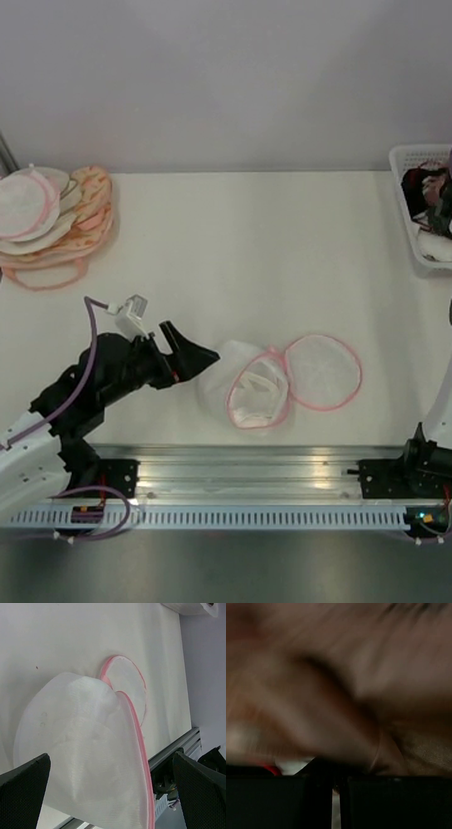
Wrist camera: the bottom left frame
**In the direction the gripper is pointing, how far off is the bag seen at (82, 762)?**
~2.4 cm.

**Could you work out how far sideways the hand has to go to line up with the bag seen at (82, 762)?**
Left: 2.6 cm.

